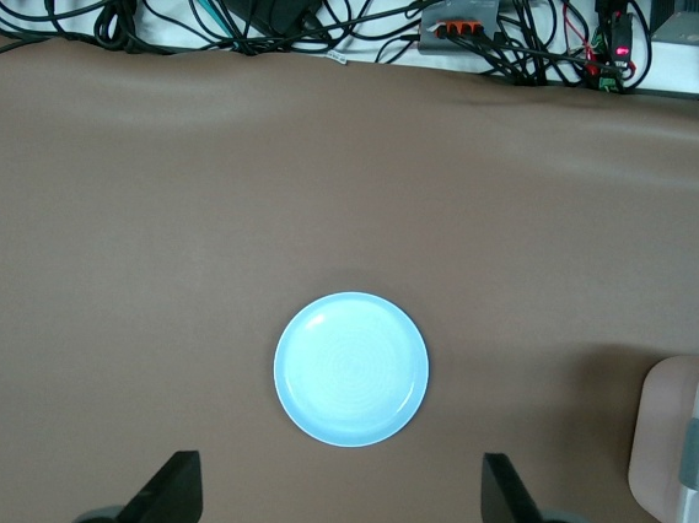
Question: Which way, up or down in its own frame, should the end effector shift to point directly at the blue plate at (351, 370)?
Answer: down

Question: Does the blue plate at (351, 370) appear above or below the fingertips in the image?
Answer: above

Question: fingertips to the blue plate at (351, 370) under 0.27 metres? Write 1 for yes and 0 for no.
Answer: 0

